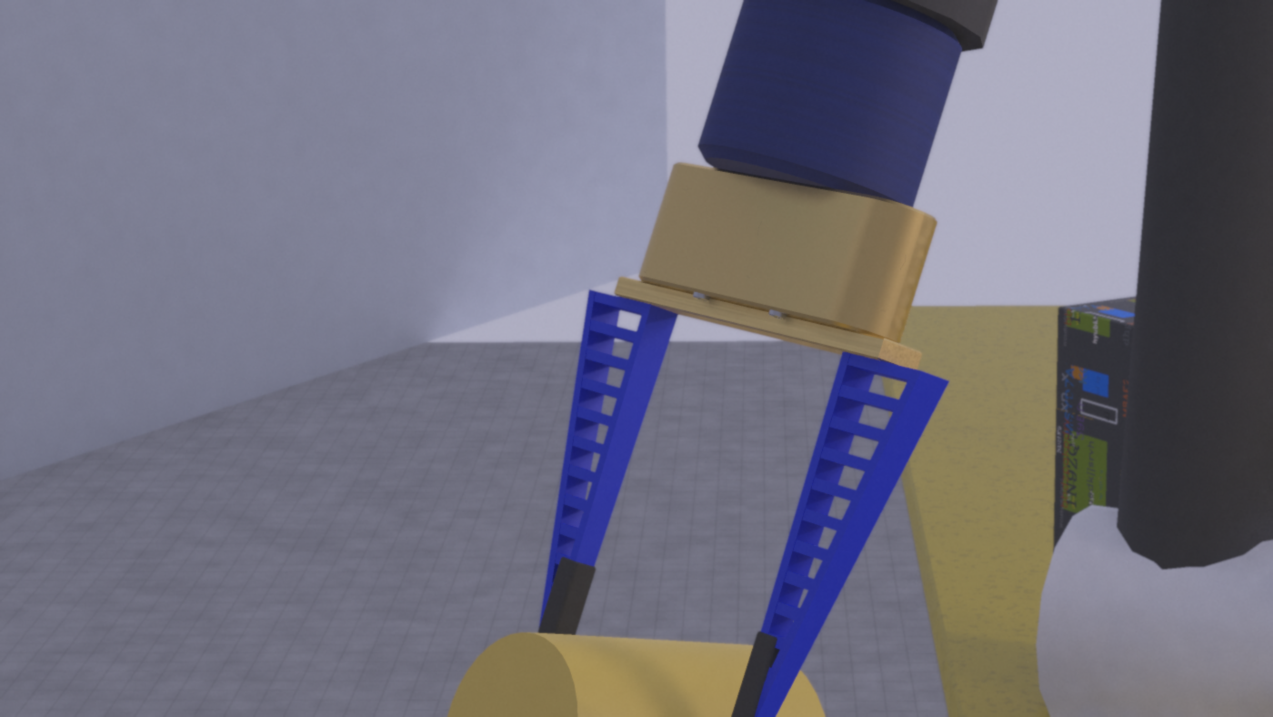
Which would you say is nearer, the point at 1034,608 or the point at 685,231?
the point at 685,231

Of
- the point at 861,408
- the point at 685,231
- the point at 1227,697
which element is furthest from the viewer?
the point at 1227,697

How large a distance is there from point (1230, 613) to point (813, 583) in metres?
0.452

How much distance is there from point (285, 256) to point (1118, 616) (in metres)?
4.106

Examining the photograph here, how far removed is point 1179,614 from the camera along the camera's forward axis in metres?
1.148

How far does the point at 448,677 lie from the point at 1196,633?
8.092ft

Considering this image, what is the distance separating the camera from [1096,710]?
118.2cm

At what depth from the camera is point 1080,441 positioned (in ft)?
4.524

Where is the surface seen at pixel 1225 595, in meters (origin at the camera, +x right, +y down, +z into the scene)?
(0.244, 0.098, 1.143)

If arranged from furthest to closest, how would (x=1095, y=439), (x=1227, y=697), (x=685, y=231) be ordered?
(x=1095, y=439) > (x=1227, y=697) > (x=685, y=231)

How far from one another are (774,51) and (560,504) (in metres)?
0.155

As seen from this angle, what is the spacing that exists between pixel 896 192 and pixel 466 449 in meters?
3.979

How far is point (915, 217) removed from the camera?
0.743m

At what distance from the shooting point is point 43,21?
453.9cm

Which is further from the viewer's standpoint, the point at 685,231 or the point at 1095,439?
the point at 1095,439

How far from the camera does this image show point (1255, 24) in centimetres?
113.8

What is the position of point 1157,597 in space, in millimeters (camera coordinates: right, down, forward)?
(218, 100, 1156)

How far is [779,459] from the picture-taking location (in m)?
4.621

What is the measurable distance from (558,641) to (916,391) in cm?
12.0

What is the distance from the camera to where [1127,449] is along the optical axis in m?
1.182

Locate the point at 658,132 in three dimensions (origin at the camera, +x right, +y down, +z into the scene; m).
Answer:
(0.051, -0.518, 6.334)

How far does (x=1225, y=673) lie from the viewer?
1137 millimetres
